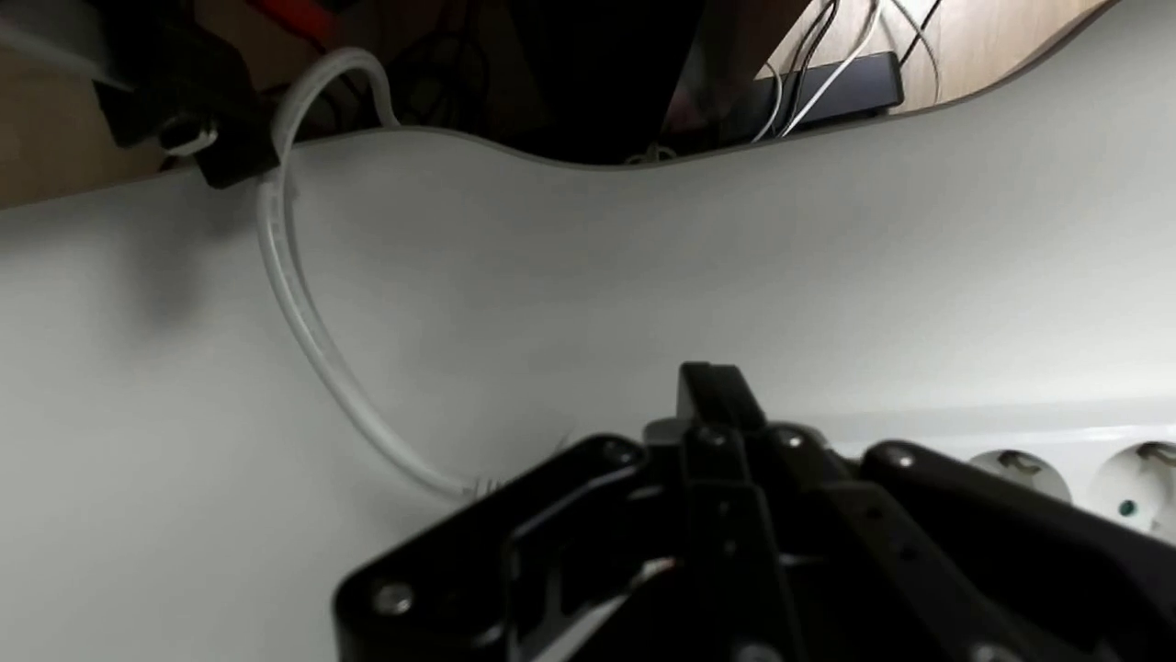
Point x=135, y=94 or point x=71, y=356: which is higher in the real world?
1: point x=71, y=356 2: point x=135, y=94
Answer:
2
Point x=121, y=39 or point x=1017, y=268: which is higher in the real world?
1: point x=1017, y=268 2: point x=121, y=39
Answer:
2
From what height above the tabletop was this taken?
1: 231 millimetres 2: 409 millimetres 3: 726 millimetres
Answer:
1
